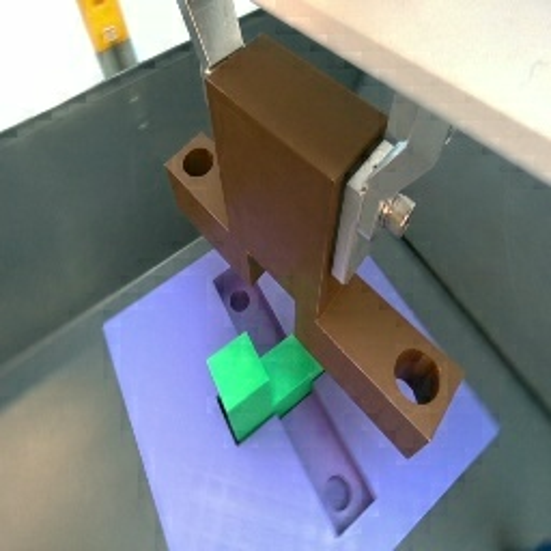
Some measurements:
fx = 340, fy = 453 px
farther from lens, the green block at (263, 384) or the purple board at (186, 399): the purple board
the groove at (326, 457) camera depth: 25.8 cm
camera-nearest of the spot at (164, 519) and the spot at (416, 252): the spot at (164, 519)
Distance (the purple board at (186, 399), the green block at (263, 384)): 8.2 cm
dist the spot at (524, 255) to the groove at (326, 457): 22.7 cm
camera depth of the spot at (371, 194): 10.3 cm
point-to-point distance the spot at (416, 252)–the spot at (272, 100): 30.5 cm
